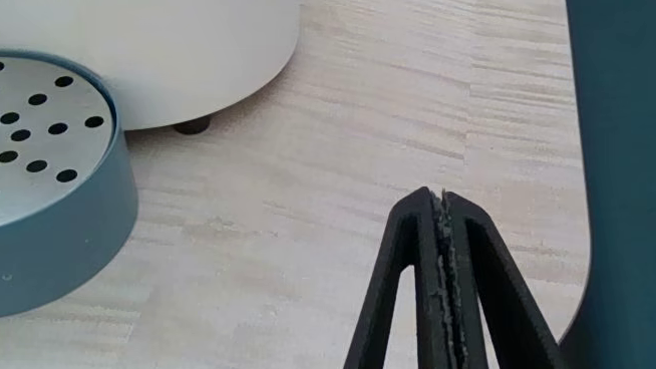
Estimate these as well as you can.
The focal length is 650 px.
- How much greater is the camera distance to point x=225, y=212 than to point x=119, y=304?
[A] 22 mm [B] 12 mm [C] 41 mm
- C
- Need depth of point x=291, y=324 from the camera.
[A] 265 mm [B] 377 mm
- A
- Point x=285, y=26 farther than point x=73, y=61 by?
[A] 53 mm [B] 108 mm
- A
- Let me know the depth of point x=429, y=78.
[A] 857 mm [B] 399 mm [C] 186 mm
- B
